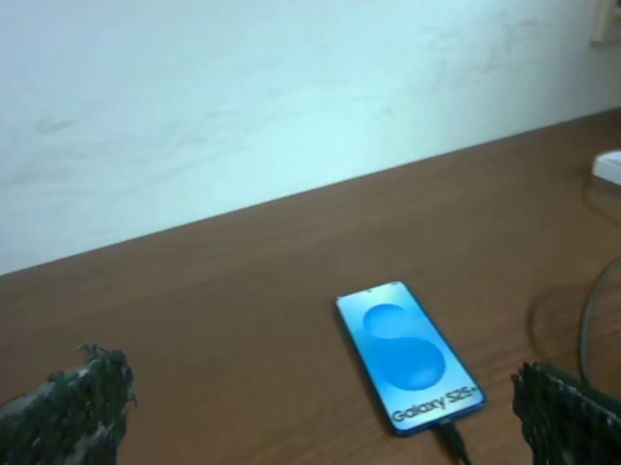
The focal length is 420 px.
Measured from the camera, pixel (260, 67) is 0.563 m away.
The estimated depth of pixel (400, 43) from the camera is 0.613 m.
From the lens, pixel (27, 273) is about 0.566 m away.
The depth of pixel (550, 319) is 0.374 m.
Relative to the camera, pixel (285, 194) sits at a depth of 0.660 m.
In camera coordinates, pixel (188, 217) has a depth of 0.623 m.
